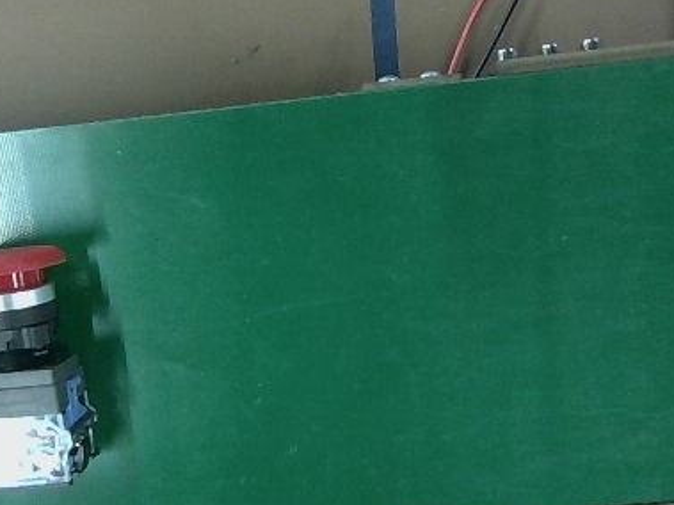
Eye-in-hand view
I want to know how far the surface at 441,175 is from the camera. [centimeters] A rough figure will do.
29 cm
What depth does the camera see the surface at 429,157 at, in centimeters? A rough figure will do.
29 cm
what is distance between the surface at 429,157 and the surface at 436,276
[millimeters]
41 mm
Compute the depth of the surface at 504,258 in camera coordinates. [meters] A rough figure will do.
0.29 m
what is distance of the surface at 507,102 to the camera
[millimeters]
283 mm
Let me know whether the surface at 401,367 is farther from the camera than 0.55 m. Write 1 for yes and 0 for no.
0
